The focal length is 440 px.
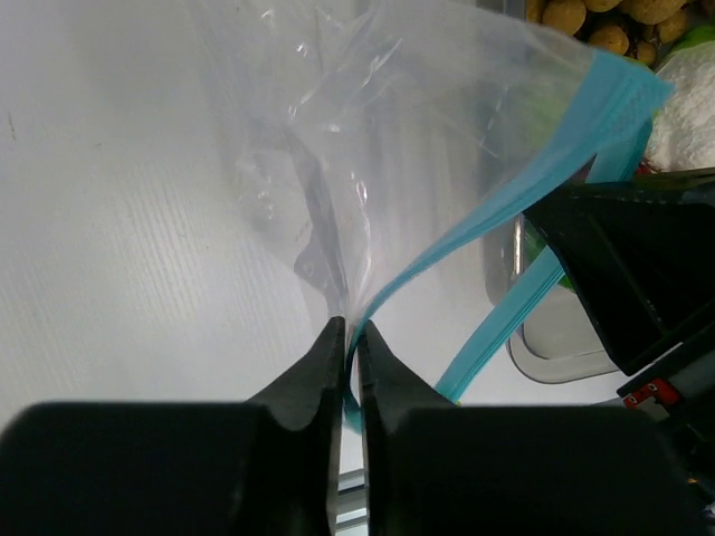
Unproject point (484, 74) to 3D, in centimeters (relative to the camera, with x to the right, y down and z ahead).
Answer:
(8.7, -13.7, 30.0)

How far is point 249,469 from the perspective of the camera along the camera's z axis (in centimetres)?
3.0

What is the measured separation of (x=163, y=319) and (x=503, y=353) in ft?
0.90

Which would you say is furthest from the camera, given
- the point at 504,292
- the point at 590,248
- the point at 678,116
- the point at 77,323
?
the point at 504,292

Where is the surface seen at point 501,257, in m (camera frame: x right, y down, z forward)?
(0.112, -0.012, 0.344)

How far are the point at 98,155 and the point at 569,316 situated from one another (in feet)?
1.15

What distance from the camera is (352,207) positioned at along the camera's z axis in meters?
0.31

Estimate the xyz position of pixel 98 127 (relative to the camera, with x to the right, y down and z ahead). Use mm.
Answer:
(-161, -89, 266)

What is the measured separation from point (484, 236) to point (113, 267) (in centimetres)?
26.8

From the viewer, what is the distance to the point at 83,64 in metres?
0.26

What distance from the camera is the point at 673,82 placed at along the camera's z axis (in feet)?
0.85

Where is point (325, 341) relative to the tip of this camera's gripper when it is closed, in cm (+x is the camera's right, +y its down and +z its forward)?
(-0.7, -0.1, -3.3)

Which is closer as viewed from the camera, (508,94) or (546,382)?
(546,382)

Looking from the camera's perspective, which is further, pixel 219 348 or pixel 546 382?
pixel 219 348

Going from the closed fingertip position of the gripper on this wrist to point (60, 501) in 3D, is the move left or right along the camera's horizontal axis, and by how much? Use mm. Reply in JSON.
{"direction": "left", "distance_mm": 18}

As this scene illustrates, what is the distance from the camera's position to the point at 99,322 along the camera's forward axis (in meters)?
0.30

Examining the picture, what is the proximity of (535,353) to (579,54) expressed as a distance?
192 mm

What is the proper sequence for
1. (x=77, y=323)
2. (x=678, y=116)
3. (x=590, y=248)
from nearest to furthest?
(x=590, y=248) → (x=678, y=116) → (x=77, y=323)

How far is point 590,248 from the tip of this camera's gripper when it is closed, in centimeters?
9.1

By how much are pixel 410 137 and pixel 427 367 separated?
18.5 cm

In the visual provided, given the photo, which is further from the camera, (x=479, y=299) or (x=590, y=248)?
(x=479, y=299)

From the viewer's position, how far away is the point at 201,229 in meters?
0.30

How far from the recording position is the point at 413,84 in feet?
0.98

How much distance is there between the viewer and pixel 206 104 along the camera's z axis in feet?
0.90

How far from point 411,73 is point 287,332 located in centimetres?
20.5

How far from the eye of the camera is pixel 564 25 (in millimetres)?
261

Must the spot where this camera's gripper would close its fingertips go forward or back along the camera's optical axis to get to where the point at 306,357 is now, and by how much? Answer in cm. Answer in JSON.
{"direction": "back", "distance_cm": 4.6}
